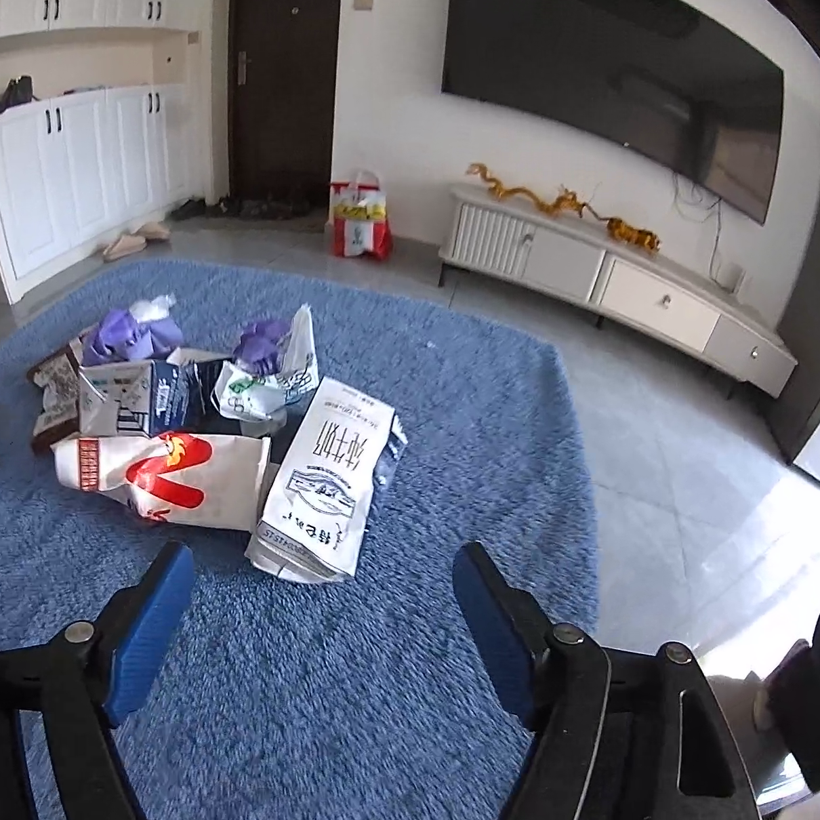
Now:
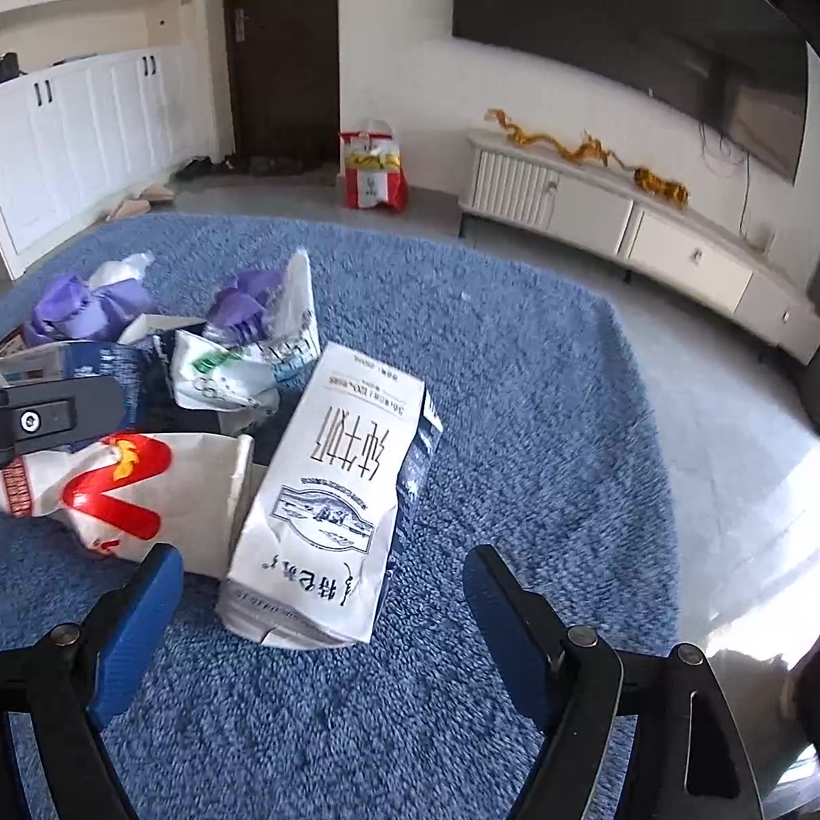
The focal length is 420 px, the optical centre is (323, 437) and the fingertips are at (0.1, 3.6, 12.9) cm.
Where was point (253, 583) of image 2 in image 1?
[276, 526]
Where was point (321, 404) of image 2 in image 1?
[319, 419]
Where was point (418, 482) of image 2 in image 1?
[388, 478]
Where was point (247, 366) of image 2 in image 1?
[267, 391]
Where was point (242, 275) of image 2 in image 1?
[259, 323]
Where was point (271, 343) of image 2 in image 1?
[284, 375]
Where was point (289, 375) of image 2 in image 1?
[296, 398]
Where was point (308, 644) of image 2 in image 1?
[310, 576]
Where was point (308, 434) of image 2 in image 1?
[310, 437]
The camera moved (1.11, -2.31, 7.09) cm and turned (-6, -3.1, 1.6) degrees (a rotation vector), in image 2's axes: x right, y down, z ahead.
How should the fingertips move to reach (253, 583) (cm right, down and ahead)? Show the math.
Match in image 1: (276, 526)
Lens distortion: small
With the camera's turn undone = (276, 526) rotated by (6, 3.1, -1.6) degrees = (301, 482)
Parallax in y = 482 − 583 = -101 px
Pixels from centre = 482 − 437 = 45 px
Depth = (focal length × move down − pixels from centre × move ahead) ÷ parallax = (420 × (-2.31) − 45 × 7.09) ÷ (-101) = (-970.2 − 319.05) ÷ (-101) = -1289.25 ÷ (-101) = 12.8 cm
Right of the camera ≈ -2.3 cm
Down from the camera ≈ 4.7 cm
From the fingertips = (right, down, depth) − fingertips = (-2.3, 4.7, 12.8) − (0.1, 3.6, 12.9) = (-2.4, 1.1, -0.1) cm
Would the fingertips close on that exact spot? maybe
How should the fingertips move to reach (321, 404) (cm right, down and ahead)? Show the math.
Match in image 1: (319, 419)
Lens distortion: small
With the camera's turn undone = (319, 419) rotated by (6, 3.1, -1.6) degrees = (341, 374)
Parallax in y = 374 − 404 = -30 px
Pixels from centre = 374 − 437 = -63 px
Depth = (focal length × move down − pixels from centre × move ahead) ÷ parallax = (420 × (-2.31) − (-63) × 7.09) ÷ (-30) = (-970.2 − (-446.67)) ÷ (-30) = -523.53 ÷ (-30) = 17.5 cm
Right of the camera = (x − centre x) × depth ÷ focal length = (321 − 323) × 17.5 ÷ 420 = -0.1 cm
Down from the camera = (y − centre y) × depth ÷ focal length = (404 − 437) × 17.5 ÷ 420 = -1.4 cm
From the fingertips = (right, down, depth) − fingertips = (-0.1, -1.4, 17.5) − (0.1, 3.6, 12.9) = (-0.2, -5.0, 4.6) cm
Would the fingertips close on that exact spot? no
